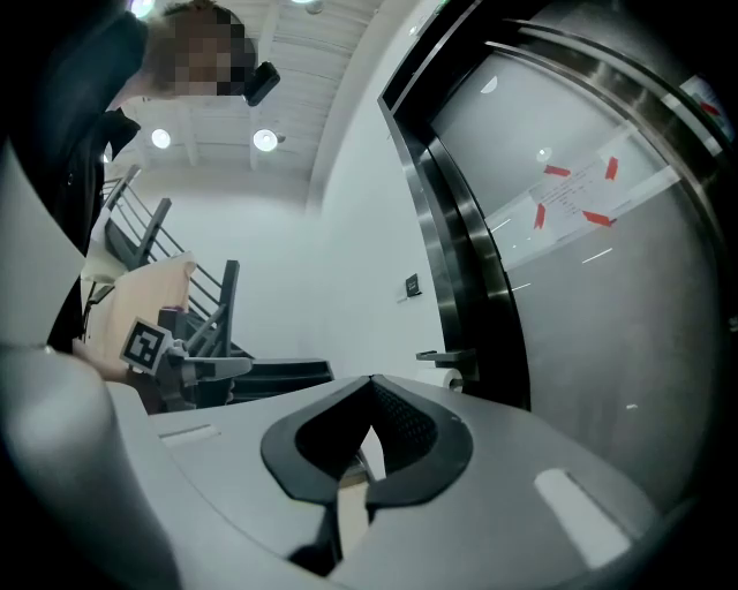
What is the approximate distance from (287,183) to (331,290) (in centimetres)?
386.8

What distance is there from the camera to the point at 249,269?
3.10 meters

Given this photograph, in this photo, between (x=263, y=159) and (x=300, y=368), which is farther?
(x=263, y=159)

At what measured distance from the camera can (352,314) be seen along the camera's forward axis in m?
1.45

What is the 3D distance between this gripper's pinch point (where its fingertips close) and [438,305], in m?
0.53

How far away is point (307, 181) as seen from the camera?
4.24 meters

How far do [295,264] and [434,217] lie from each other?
11.228ft

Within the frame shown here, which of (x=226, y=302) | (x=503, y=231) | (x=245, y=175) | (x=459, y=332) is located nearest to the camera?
(x=459, y=332)

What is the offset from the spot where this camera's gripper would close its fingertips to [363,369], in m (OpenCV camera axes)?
(-0.044, 0.519, 1.090)

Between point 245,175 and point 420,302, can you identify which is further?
point 245,175

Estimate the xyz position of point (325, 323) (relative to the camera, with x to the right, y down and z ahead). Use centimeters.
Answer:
(-61.1, 44.3, 229.1)

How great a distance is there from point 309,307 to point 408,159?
311.9 centimetres

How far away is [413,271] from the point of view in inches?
31.05

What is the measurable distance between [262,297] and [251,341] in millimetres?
857

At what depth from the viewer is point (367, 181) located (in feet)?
4.54

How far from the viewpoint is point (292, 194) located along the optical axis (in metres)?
3.96

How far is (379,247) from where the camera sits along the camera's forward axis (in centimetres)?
109.5

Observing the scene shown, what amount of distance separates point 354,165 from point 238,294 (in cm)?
305.1

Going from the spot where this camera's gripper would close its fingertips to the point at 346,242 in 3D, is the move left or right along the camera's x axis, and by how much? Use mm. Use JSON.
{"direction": "left", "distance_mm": 242}

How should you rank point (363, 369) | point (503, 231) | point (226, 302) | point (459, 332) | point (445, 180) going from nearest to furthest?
point (459, 332) → point (503, 231) → point (445, 180) → point (363, 369) → point (226, 302)

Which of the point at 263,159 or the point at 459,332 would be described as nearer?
the point at 459,332

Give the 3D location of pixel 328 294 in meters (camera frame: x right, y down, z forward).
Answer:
(-0.561, 0.050, 2.239)

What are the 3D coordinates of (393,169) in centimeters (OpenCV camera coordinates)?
(14.8, -78.4, 99.3)

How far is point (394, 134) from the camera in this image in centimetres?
90.1

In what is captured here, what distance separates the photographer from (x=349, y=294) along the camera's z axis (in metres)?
1.53

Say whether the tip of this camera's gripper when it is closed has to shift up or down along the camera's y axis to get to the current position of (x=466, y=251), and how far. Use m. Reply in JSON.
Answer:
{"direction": "up", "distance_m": 0.211}

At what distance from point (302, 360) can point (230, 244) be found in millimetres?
2939
